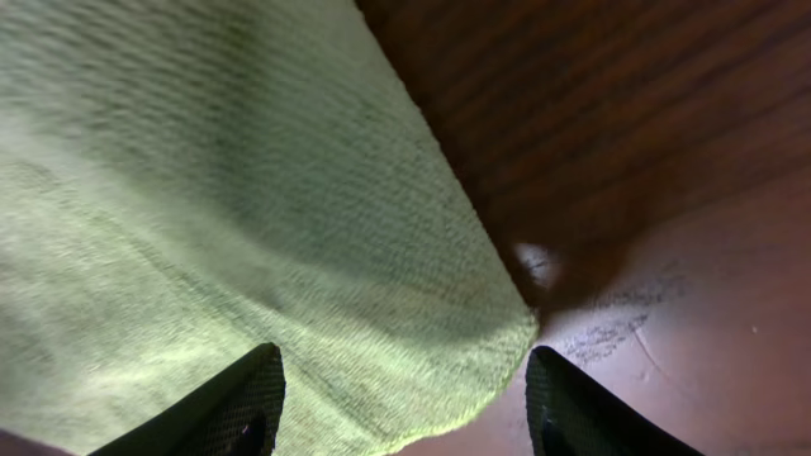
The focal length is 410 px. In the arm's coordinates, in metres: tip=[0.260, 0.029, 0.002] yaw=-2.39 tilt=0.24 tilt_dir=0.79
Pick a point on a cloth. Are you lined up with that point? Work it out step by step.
Cloth: pixel (237, 214)
Where the gripper would land: (413, 339)
Offset right in the picture ~ -0.044 m
Offset up in the picture ~ 0.032 m
Picture right, in the arm's axes = (cos(yaw), sin(yaw)) = (cos(-2.39), sin(-2.39)) = (-0.731, -0.683)
Picture up, in the arm's axes = (-sin(yaw), cos(yaw)) = (0.683, -0.731)
Move = offset right * picture right + offset up * picture up = -0.044 * (-0.731, -0.683) + 0.032 * (0.683, -0.731) = (0.054, 0.007) m
Goal = tip + move = (0.260, 0.029) + (0.054, 0.007) = (0.314, 0.036) m
Distance to move = sqrt(0.054**2 + 0.007**2) = 0.054 m
Lined up (within 0.02 m)? 0.054 >= 0.02, so no
